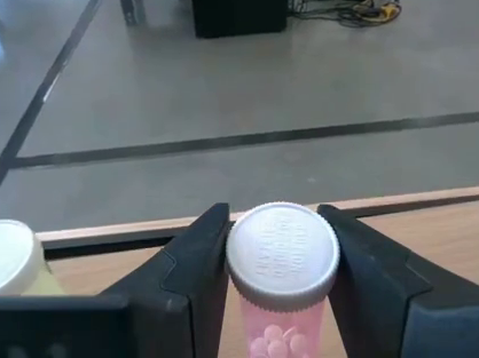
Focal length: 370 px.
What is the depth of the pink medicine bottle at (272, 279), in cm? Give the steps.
Physical size ≈ 2.2 cm
Endpoints: (232, 279), (335, 279)
Size in pixels = 335 - 232 = 103 px
Depth = focal length × physical size / size in pixels = 370 × 2.2 / 103 = 7.9 cm
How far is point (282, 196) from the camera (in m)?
1.379
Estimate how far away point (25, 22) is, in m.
2.681
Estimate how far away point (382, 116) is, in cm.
171.7
